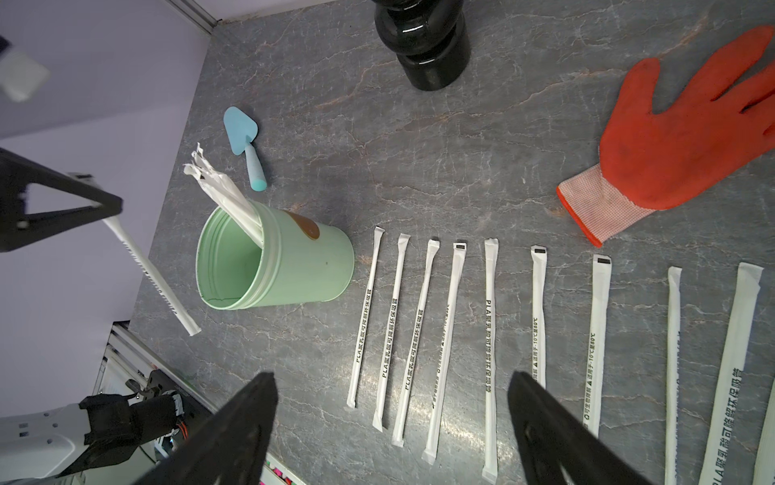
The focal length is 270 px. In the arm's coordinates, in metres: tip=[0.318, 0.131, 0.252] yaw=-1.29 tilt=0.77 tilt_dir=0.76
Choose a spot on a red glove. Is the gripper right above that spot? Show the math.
Red glove: at (668, 154)
Spot straight below the gripper: (475, 325)
Error right in the image ≈ 0.180 m
Error up in the image ≈ 0.151 m
Image right, in the arm's axes = (cos(yaw), sin(yaw)) = (cos(-1.29), sin(-1.29)) = (0.277, -0.961)
Image up, in the arm's axes = (-sin(yaw), cos(yaw)) = (0.961, 0.277)
Move = error right × image right + error up × image up = 0.180 × (0.277, -0.961) + 0.151 × (0.961, 0.277) = (0.195, -0.131) m
Target = tip + move = (0.318, 0.131) + (0.195, -0.131) = (0.513, 0.000) m
Distance to move = √(0.195² + (-0.131)²) = 0.235 m
Lined up (within 0.02 m)? 0.235 ≥ 0.02, so no
